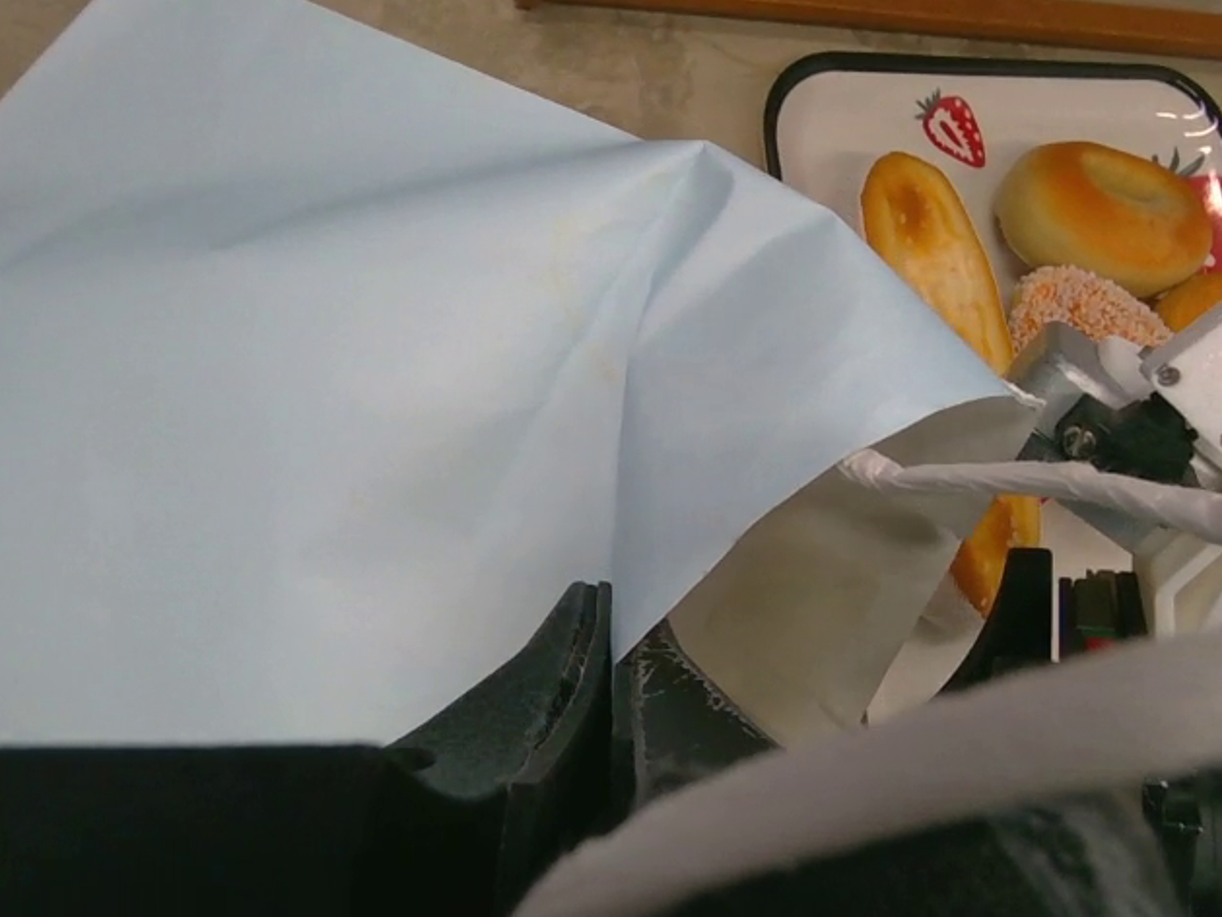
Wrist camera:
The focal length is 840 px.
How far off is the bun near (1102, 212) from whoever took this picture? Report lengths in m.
~0.361 metres
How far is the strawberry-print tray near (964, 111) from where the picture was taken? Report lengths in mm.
~414 millimetres
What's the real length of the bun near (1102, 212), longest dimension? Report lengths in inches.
~3.8 inches
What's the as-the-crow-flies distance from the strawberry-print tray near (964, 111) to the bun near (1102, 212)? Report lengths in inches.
~3.7 inches
